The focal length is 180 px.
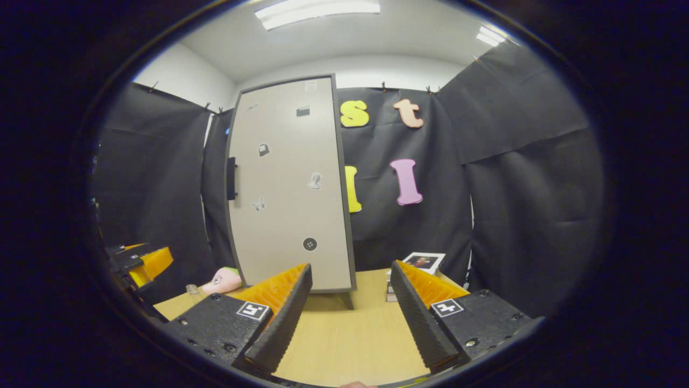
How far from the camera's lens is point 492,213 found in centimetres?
71.8

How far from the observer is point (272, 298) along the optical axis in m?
0.09

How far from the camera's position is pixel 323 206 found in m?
0.44

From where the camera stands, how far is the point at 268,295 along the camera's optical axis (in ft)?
0.29

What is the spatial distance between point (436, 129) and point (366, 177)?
2.031 feet

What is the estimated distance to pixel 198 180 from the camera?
2.587 ft

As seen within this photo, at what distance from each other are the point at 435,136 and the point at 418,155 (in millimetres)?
225

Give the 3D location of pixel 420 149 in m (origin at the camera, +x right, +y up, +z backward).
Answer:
(0.441, 0.331, -0.917)

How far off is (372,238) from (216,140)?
4.115 ft

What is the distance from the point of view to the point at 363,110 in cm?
98.7

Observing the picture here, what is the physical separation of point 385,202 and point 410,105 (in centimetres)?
79.3

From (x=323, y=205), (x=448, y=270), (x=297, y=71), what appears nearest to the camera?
(x=323, y=205)

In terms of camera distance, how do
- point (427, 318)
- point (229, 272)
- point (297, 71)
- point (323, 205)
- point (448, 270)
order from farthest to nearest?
1. point (297, 71)
2. point (448, 270)
3. point (229, 272)
4. point (323, 205)
5. point (427, 318)

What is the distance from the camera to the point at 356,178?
949 millimetres

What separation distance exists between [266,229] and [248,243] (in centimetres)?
8.5

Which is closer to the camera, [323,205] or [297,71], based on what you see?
[323,205]

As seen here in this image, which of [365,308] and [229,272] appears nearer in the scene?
[365,308]

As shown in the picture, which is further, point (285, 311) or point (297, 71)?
point (297, 71)

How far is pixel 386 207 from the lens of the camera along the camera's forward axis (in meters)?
0.92

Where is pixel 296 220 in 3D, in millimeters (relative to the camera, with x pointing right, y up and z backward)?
(-129, -66, -438)

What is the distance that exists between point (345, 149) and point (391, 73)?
95.4cm

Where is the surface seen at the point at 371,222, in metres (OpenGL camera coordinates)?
(0.137, -0.148, -0.914)

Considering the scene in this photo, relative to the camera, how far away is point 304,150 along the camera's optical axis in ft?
1.46
